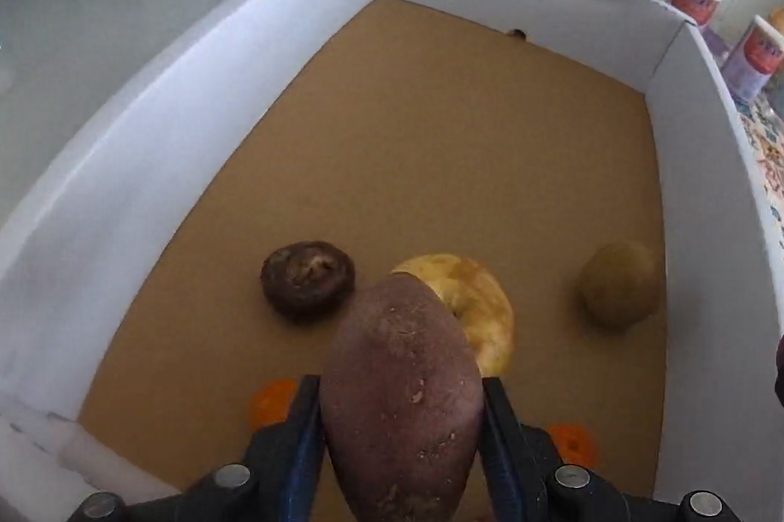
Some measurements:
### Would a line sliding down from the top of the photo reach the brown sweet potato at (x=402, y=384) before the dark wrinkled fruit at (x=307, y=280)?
no

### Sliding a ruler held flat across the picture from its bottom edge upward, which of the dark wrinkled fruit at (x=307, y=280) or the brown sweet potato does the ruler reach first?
the brown sweet potato

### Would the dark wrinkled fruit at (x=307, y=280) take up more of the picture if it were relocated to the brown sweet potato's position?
yes

